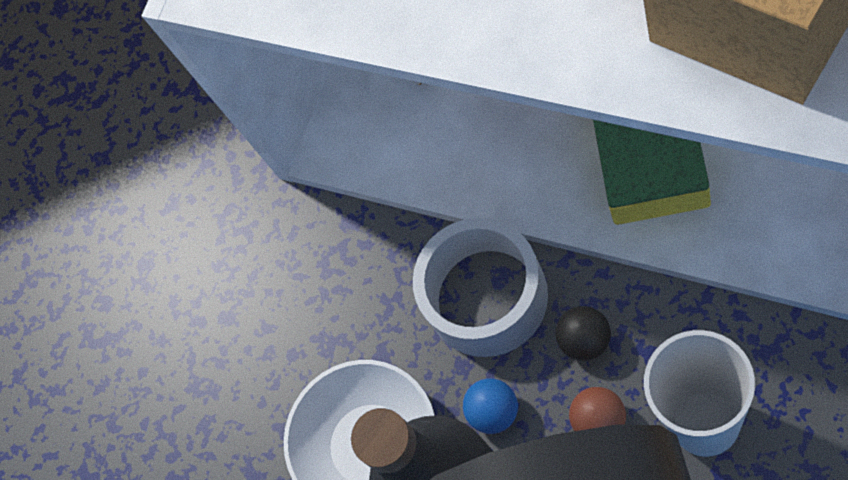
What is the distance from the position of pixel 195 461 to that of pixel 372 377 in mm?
156

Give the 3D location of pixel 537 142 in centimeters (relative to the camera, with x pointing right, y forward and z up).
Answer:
(8.8, 101.1, 7.6)

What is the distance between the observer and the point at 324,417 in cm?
97.2

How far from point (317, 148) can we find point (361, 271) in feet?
0.366

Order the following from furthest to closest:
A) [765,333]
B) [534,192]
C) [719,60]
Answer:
[534,192], [765,333], [719,60]

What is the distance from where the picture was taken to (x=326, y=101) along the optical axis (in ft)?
3.507

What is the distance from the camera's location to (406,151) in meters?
1.035

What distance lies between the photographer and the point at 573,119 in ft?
3.315

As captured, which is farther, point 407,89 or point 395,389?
point 407,89

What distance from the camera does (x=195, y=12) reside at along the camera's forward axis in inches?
32.28

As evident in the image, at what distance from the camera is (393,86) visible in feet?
3.474

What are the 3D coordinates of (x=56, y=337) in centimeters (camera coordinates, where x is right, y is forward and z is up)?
(-30.1, 106.3, -8.0)

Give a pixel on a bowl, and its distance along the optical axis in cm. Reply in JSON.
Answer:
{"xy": [337, 413], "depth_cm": 97.5}

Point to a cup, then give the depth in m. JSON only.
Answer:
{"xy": [700, 390], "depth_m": 0.915}

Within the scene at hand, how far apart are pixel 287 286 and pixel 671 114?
1.348 feet

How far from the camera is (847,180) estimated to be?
0.942 m

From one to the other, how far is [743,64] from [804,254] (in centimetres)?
27.4

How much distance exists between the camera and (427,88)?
1.051 meters
